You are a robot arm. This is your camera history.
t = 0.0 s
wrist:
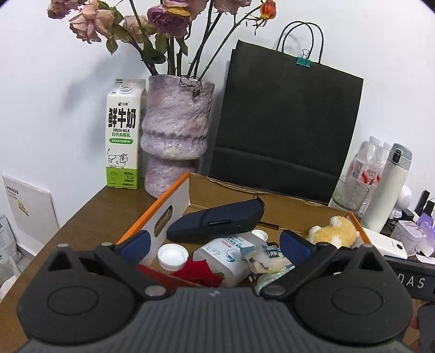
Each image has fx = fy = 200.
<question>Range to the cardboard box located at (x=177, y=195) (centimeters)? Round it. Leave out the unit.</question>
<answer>33</answer>
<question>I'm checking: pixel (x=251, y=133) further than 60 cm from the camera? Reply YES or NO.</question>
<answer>NO</answer>
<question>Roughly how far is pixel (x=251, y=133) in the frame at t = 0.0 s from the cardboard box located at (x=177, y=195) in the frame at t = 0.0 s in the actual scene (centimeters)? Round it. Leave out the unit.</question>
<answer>17</answer>
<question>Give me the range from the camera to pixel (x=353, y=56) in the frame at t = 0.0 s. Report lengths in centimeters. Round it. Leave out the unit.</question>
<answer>35</answer>
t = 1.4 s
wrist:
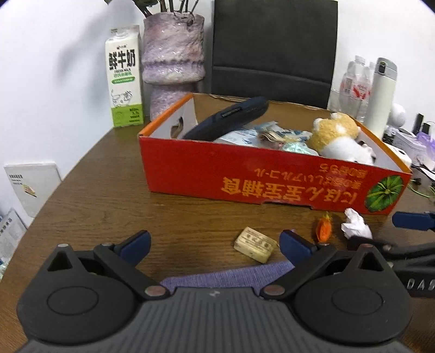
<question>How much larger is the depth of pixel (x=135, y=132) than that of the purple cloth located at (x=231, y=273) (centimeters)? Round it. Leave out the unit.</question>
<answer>24</answer>
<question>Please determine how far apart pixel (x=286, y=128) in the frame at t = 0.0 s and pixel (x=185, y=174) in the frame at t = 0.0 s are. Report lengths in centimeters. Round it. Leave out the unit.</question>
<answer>20</answer>
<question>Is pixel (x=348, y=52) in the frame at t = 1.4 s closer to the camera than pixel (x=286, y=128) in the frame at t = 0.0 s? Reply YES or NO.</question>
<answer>NO</answer>
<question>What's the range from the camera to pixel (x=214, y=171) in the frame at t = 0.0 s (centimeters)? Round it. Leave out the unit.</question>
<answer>37</answer>
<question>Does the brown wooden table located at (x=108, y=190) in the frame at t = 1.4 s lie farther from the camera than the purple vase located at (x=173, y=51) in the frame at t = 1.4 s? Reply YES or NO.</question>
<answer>NO</answer>
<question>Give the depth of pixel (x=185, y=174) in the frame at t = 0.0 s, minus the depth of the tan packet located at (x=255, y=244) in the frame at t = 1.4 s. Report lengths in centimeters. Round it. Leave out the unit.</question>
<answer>20</answer>
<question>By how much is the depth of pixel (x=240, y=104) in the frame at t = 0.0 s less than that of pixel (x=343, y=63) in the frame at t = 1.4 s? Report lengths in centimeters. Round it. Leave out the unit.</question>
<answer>8</answer>
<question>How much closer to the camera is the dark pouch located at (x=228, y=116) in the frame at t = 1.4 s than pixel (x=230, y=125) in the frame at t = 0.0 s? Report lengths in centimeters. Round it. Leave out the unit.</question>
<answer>8</answer>
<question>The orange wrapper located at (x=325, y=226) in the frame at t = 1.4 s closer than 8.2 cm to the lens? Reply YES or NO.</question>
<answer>NO</answer>
